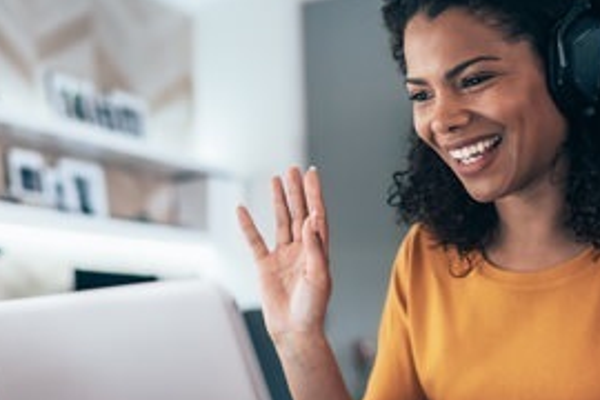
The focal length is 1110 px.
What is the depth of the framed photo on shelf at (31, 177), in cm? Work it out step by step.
Opposite edges: (31, 150), (32, 204)
True size ≈ 21.3 cm
Size in the image = √((32 - 31)² + (204 - 150)²) = 54 px
Distance from the camera = focal length · true size / size in the image = 1110 · 21.3 / 54 = 437.8 cm
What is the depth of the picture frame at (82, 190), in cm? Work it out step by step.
Opposite edges: (82, 160), (82, 214)
True size ≈ 22.5 cm
Size in the image = 214 - 160 = 54 px
Distance from the camera = focal length · true size / size in the image = 1110 · 22.5 / 54 = 462.5 cm
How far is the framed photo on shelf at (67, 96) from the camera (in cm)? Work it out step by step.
Opposite edges: (46, 72), (94, 123)
True size ≈ 29.5 cm
Size in the image = √((94 - 46)² + (123 - 72)²) = 70 px
Distance from the camera = focal length · true size / size in the image = 1110 · 29.5 / 70 = 467.8 cm
